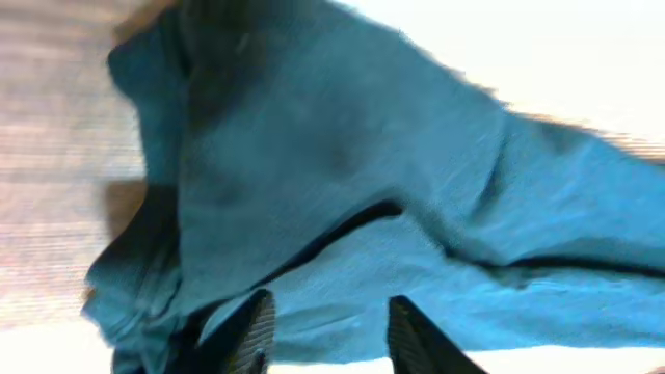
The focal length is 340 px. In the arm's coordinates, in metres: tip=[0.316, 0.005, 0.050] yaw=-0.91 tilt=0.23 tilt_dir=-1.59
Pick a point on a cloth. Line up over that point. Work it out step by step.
Cloth: at (356, 187)
Spot straight below the gripper: (313, 220)
Offset right in the image ≈ 0.017 m
Offset up in the image ≈ 0.011 m
Image right, in the arm's axes = (cos(yaw), sin(yaw)) = (cos(-0.91), sin(-0.91)) = (0.614, -0.790)
Image up, in the arm's axes = (-sin(yaw), cos(yaw)) = (0.790, 0.614)
Move = offset right × image right + offset up × image up = 0.017 × (0.614, -0.790) + 0.011 × (0.790, 0.614) = (0.019, -0.007) m
Target = tip + move = (0.316, 0.005) + (0.019, -0.007) = (0.335, -0.002) m
Length of the move = √(0.019² + (-0.007)²) = 0.02025 m
Lined up before the move (within 0.02 m)? 0.02025 ≥ 0.02, so no
